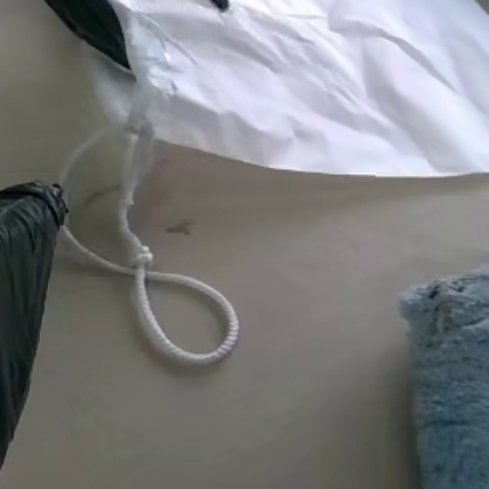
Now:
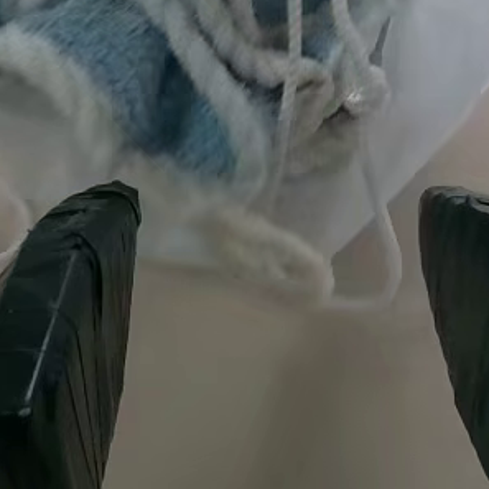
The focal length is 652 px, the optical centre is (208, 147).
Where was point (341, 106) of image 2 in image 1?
moved
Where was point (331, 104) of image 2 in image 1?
moved
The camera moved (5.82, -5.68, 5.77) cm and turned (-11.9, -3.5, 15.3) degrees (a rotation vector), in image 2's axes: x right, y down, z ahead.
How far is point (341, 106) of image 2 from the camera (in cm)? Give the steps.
In image 1: it moved, so can't triangulate
Depth ≈ 12.1 cm
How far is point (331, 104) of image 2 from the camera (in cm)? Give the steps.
In image 1: it moved, so can't triangulate
Depth ≈ 11.8 cm
